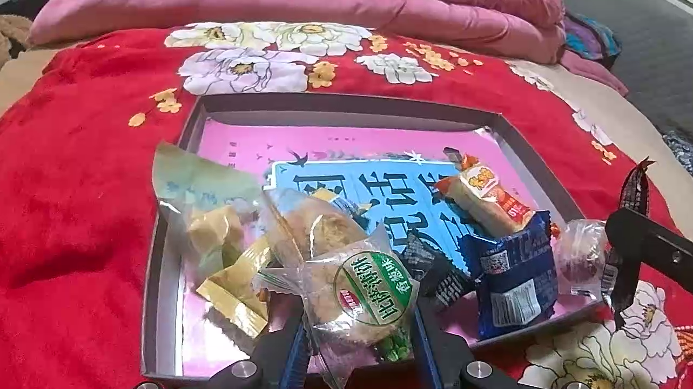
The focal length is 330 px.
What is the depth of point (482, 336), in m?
0.170
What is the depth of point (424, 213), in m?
0.239
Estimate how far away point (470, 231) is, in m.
0.238
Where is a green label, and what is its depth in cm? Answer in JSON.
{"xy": [373, 287], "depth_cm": 10.6}
